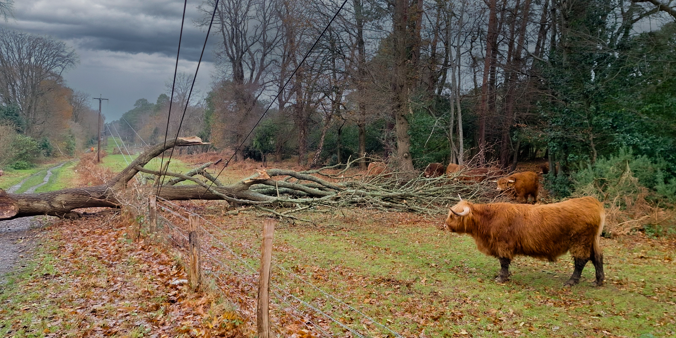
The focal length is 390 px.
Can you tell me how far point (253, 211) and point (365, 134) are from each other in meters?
15.9

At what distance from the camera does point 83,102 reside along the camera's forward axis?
61.0 metres

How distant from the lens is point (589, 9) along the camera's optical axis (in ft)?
53.8

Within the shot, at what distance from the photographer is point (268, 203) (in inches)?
503

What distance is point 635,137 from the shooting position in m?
13.2

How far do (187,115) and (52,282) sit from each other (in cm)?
4411

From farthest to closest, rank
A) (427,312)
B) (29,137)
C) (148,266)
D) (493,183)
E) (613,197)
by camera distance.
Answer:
(29,137) > (493,183) > (613,197) > (148,266) > (427,312)

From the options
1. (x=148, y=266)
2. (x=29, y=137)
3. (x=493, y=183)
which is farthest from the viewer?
(x=29, y=137)

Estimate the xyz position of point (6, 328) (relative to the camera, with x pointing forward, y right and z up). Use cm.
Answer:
(470, -402, -194)

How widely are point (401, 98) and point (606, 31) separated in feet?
29.3

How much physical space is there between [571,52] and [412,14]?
7.55 m

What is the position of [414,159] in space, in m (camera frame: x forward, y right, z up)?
(21.92, 4.33, 0.54)

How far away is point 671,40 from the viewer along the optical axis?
13.2 m

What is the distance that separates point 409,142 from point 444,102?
714cm

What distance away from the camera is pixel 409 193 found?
13.5 m

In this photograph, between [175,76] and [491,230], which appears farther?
[491,230]

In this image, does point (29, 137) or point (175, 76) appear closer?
point (175, 76)

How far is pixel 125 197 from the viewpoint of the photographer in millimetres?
11266

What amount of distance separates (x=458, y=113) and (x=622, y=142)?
7.92 m

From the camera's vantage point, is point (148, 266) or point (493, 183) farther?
point (493, 183)

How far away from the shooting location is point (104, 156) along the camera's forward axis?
4728 cm

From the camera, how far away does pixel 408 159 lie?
63.7 ft

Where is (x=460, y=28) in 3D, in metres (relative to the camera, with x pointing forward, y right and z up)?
(18.80, 5.93, 6.82)
